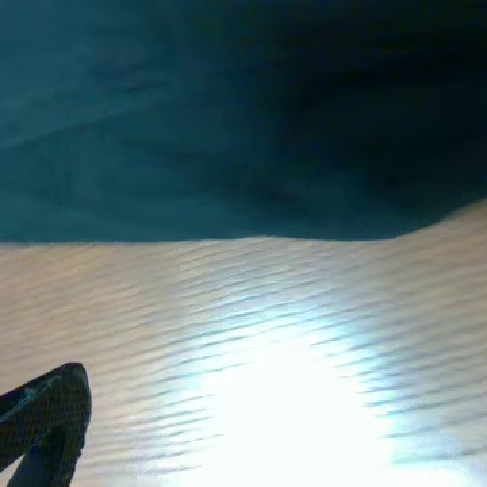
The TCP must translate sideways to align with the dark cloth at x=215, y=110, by 3.9 centimetres left.
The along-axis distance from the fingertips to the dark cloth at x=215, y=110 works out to 12.0 centimetres.
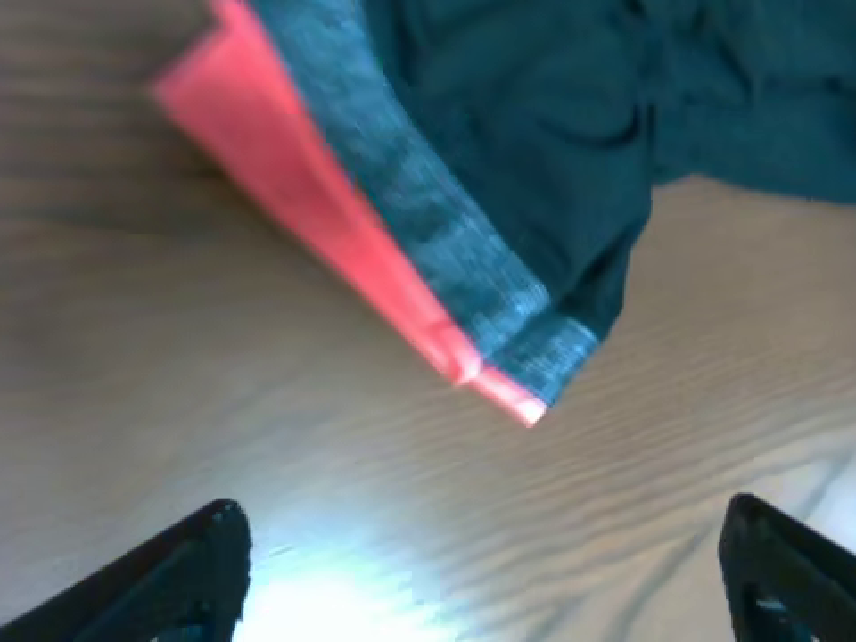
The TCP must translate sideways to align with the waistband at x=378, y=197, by 3.7 centimetres left.
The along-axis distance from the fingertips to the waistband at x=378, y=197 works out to 15.8 centimetres.
